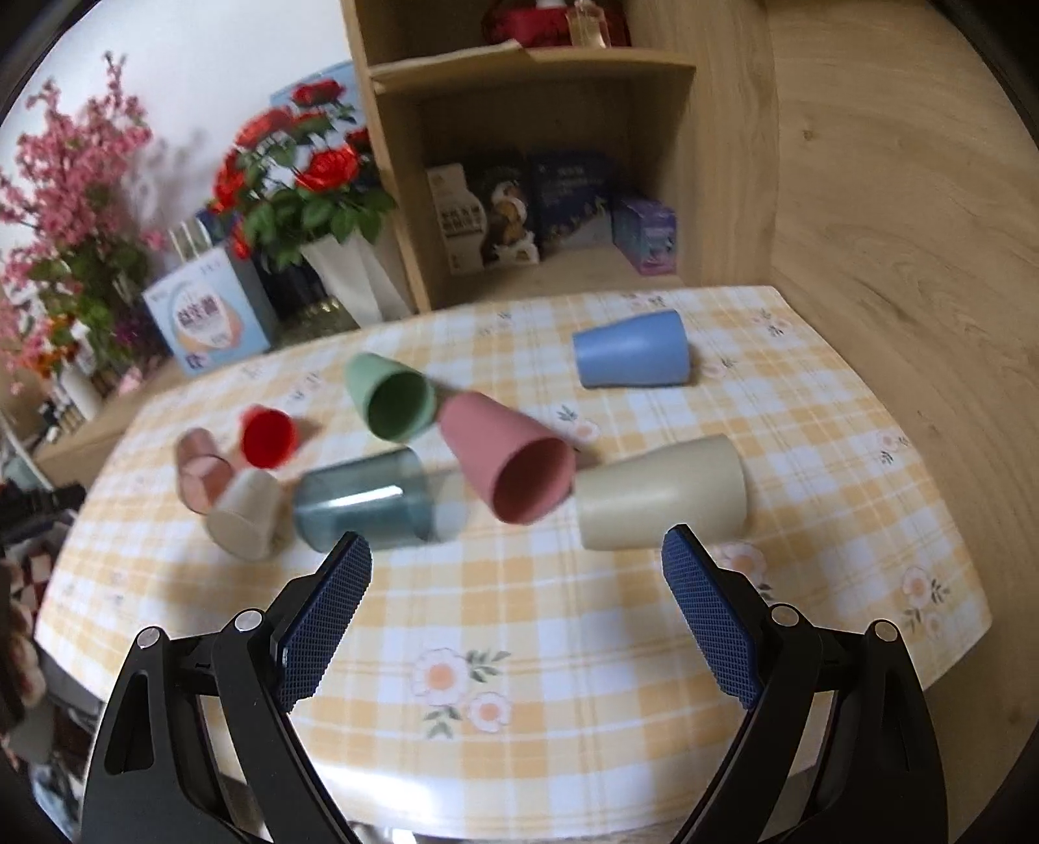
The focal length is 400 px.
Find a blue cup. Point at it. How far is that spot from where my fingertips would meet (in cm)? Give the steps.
Where the fingertips would meet: pixel (516, 541), depth: about 12.9 cm
Blue cup: pixel (643, 350), depth: about 34.2 cm
Forward = object depth - fingertip depth = 34.2 - 12.9 = 21.3 cm
Right of the fingertips: about 11.6 cm
Down from the fingertips: about -10.9 cm
Straight-line distance = sqrt(forward^2 + right^2 + down^2) = sqrt(21.3^2 + 11.6^2 + (-10.9)^2) = 26.6 cm
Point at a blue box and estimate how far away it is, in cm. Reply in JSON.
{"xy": [211, 309], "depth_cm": 59.2}
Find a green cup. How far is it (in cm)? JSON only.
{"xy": [395, 400], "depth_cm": 38.9}
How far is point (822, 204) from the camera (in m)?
0.330
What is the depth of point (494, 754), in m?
0.173
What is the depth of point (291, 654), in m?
0.064
